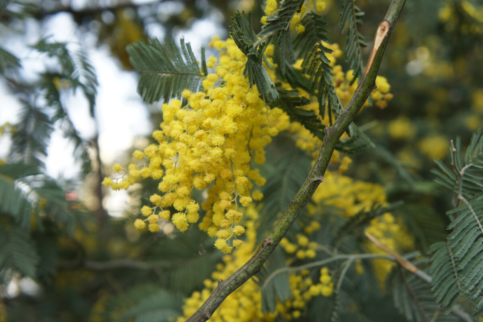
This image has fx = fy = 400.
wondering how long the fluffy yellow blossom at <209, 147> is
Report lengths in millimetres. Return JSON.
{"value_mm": 155}
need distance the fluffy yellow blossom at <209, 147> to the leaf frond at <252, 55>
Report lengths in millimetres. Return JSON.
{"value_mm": 60}
